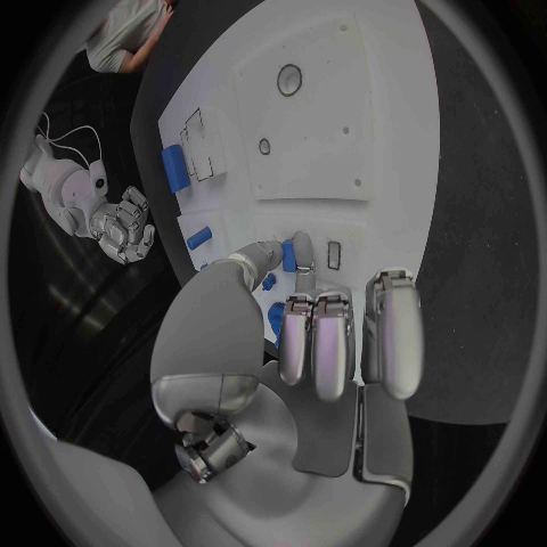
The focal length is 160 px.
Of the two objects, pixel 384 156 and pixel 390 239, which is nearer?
pixel 384 156

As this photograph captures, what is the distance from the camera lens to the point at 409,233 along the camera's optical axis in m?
0.091

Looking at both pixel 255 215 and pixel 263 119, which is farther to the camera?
pixel 255 215

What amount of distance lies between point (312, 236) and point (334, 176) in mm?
47

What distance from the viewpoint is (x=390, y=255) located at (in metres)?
0.108

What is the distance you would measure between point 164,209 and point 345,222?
1.432 feet

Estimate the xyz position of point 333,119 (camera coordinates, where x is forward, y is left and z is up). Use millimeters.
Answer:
(80, -40, 87)

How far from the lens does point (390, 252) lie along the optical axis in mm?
107

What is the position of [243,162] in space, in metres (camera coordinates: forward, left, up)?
(0.145, 0.035, 0.098)

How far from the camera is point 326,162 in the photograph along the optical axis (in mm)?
98

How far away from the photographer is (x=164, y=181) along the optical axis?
27.9 cm

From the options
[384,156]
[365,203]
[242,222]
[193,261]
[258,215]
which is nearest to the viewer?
[384,156]

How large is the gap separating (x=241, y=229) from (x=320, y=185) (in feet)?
0.389

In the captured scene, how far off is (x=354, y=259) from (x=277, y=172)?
0.297 feet

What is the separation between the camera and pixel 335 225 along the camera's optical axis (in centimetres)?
11.8

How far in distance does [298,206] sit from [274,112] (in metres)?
0.071

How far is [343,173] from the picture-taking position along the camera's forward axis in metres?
0.096

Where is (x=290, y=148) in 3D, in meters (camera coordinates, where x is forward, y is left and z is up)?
(0.107, -0.011, 0.082)

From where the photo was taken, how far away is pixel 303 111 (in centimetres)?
8.7

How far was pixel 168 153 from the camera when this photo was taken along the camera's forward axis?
168 mm

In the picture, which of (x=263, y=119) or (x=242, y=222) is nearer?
(x=263, y=119)

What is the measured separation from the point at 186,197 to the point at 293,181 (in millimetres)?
220

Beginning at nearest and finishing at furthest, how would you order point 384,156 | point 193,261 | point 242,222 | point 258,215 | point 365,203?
point 384,156 → point 365,203 → point 258,215 → point 242,222 → point 193,261
